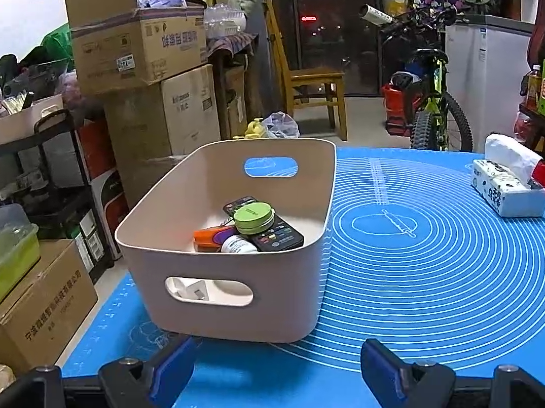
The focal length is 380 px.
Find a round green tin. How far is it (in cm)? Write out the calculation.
Location: (254, 219)
Edges: (234, 225), (273, 211)
Apparent size = √((273 − 234)² + (225 − 211)²) = 41 px
Actual size ≈ 5.1 cm
Depth = focal length × actual size ÷ apparent size = 380 × 5.1 ÷ 41 = 47.3 cm
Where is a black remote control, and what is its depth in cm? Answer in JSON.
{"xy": [279, 237], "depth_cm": 45.1}
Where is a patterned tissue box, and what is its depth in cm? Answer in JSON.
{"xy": [509, 187], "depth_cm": 51.6}
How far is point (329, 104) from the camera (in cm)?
220.0
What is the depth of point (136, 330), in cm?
40.1
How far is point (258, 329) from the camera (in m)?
0.35
